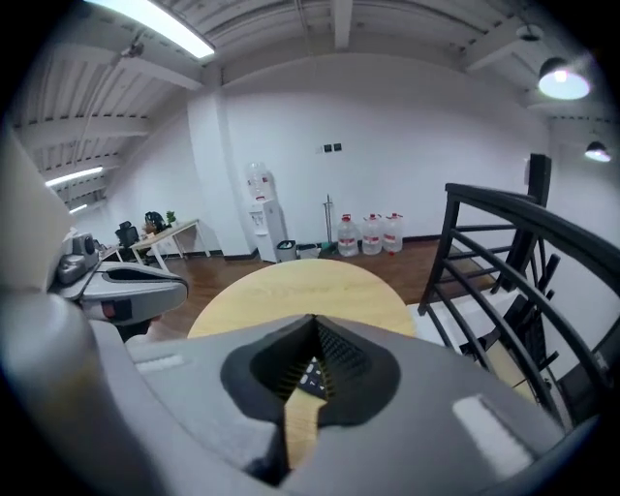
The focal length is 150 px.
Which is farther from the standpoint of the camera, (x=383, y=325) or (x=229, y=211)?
(x=229, y=211)

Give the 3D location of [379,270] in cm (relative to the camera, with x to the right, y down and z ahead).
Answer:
(74.9, 28.9, 154.2)

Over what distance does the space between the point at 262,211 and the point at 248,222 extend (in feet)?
1.571

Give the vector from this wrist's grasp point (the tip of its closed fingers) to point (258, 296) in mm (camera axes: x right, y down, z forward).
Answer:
(-167, 112, 325)

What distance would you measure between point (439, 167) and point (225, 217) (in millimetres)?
2932

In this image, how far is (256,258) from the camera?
2.114 m

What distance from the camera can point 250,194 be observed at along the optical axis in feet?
5.333

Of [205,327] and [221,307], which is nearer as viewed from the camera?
[205,327]

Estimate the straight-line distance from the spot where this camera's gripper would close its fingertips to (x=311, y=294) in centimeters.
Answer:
32.3

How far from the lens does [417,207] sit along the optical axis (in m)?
1.665

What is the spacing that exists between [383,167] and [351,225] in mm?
817

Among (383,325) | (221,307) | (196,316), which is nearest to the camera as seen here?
(383,325)

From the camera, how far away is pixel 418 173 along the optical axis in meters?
1.481

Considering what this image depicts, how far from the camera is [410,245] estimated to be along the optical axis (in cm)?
182.6

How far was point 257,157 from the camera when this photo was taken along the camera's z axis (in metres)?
1.611

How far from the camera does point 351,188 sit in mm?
1692

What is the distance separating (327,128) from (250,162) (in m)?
1.042

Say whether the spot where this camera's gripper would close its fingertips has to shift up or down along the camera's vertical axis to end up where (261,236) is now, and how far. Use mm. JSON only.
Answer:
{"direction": "up", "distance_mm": 160}

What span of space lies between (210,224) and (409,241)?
3.103m

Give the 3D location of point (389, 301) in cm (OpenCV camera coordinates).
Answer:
(20.6, 15.1, 34.7)

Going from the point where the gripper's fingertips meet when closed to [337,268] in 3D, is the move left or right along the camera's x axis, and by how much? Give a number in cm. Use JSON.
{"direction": "right", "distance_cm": 9.7}

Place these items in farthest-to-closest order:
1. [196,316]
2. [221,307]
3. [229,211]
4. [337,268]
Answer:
[229,211]
[196,316]
[337,268]
[221,307]

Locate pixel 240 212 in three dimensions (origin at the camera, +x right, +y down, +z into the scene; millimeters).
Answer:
(-966, -437, 1809)

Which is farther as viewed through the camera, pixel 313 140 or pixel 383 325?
pixel 313 140

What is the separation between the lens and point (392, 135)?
133.6 centimetres

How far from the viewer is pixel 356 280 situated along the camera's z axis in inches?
17.55

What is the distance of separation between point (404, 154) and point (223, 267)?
2899 mm
